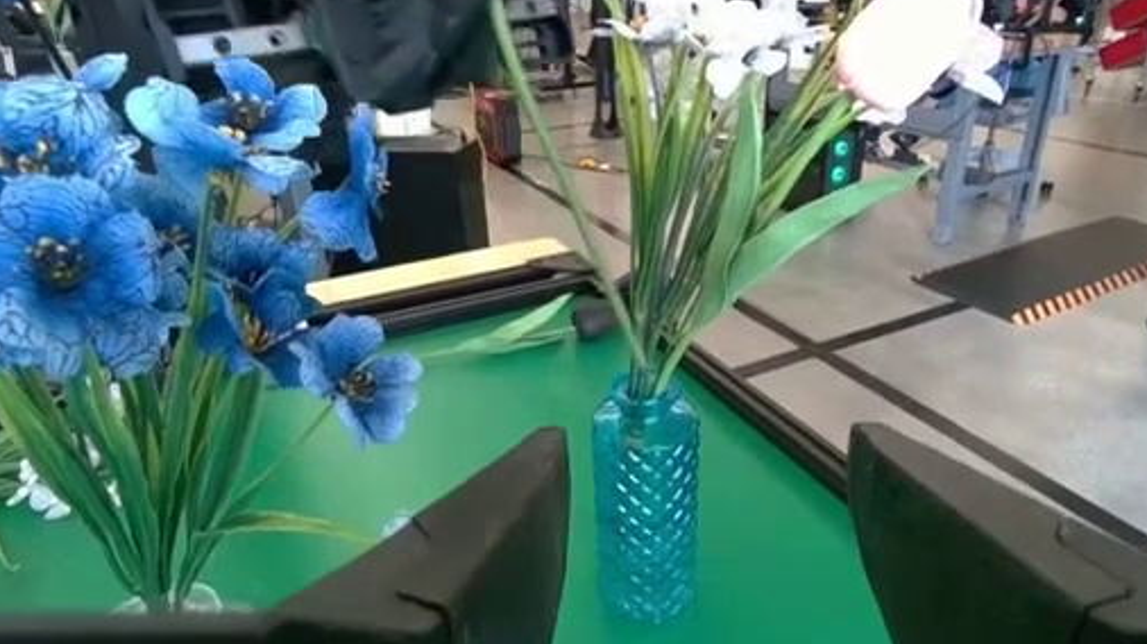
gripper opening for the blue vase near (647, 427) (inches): 2.0
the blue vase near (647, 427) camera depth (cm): 35.4
